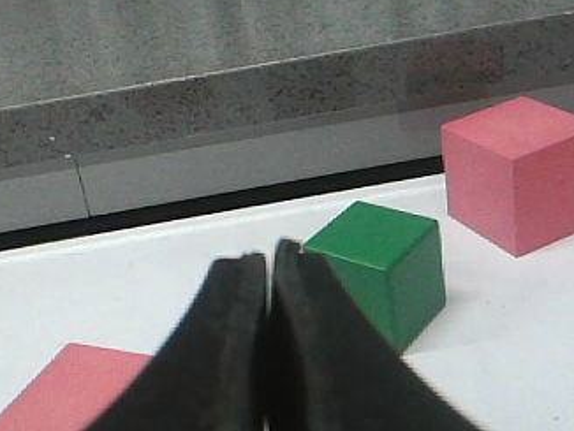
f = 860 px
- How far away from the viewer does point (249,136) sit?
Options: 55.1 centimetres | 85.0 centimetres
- 55.1 centimetres
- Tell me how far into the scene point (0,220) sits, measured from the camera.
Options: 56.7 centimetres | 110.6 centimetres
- 56.7 centimetres
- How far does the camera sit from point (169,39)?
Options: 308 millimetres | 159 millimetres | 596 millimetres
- 596 millimetres
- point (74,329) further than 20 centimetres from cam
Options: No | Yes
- Yes
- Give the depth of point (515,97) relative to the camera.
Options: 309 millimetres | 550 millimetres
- 550 millimetres
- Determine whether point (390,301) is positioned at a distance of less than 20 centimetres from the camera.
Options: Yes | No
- No
